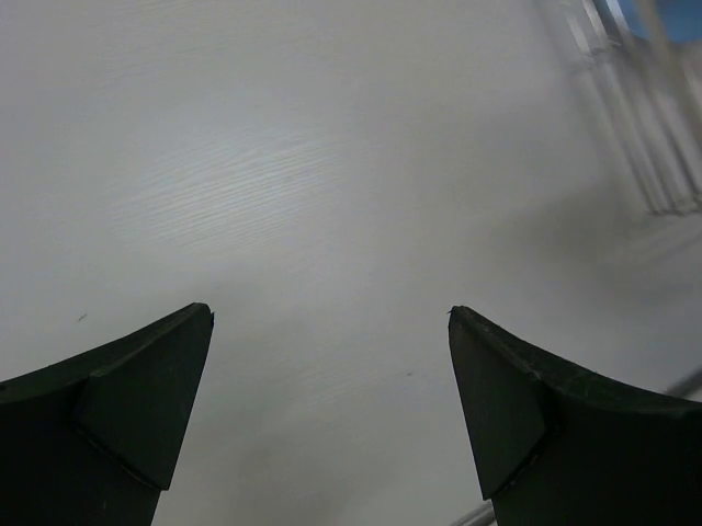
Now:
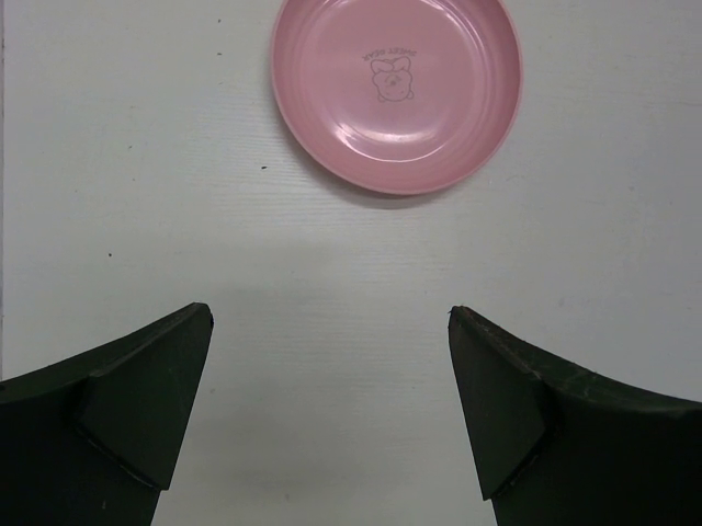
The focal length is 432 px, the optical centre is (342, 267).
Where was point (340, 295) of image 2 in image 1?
[217, 392]
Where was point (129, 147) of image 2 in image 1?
out of view
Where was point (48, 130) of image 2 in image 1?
out of view
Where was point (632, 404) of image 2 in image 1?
on the gripper
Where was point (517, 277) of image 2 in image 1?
[371, 313]
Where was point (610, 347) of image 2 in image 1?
hidden
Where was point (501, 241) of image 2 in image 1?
[346, 287]
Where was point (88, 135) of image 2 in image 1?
out of view
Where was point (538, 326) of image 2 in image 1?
[404, 346]
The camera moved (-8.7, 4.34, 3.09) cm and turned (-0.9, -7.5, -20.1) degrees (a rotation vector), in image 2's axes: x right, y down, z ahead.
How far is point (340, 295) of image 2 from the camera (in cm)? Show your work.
Match in image 1: (217, 392)
Lens distortion: small
Without the rotation = (217, 392) rotated by (0.9, 7.5, 20.1) degrees = (243, 342)
Shift in x = 243 − 340 = -97 px
Pixels from centre = 243 − 342 = -99 px
Depth = (focal length × move right − pixels from centre × move ahead) / shift = (432 × (-8.7) − (-99) × 3.09) / (-97) = (-3758.4 − (-305.91)) / (-97) = -3452.49 / (-97) = 35.6 cm
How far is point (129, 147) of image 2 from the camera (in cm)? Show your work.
Match in image 1: out of view, so can't triangulate
Depth by eye ≈ 33.2 cm
